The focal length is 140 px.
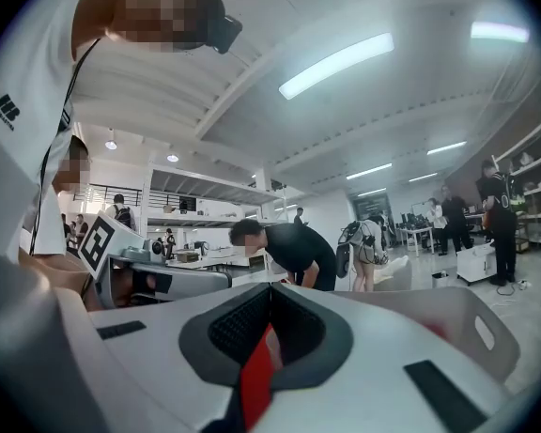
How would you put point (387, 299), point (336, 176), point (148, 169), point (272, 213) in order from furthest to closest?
point (336, 176) → point (272, 213) → point (148, 169) → point (387, 299)

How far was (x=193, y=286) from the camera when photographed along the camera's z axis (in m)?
0.116

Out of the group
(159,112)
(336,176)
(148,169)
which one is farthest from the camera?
(336,176)

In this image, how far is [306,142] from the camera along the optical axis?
101.65 inches

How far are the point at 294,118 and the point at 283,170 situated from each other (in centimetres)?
140.1

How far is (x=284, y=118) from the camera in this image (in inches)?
76.98

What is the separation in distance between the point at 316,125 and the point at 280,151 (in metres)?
0.943

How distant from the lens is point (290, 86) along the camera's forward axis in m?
1.087

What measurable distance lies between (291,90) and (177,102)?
1.467 metres

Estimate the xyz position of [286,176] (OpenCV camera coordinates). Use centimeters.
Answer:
(45.5, -112.4, 381.7)

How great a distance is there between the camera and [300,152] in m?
2.916

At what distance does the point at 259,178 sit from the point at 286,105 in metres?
1.558

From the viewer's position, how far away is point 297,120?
201.5cm

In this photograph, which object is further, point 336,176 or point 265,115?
point 336,176

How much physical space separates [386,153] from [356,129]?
1.684 meters

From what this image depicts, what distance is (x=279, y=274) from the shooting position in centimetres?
208.5

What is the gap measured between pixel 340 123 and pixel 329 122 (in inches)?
8.67

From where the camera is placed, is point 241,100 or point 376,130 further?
point 376,130

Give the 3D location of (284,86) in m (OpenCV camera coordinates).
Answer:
(0.129, -1.275, 1.090)

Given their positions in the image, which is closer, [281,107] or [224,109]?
[224,109]

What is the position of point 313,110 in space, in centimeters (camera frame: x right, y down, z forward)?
(64.9, -162.3, 180.1)

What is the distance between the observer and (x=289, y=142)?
8.420 feet

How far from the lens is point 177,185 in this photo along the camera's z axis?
1457mm
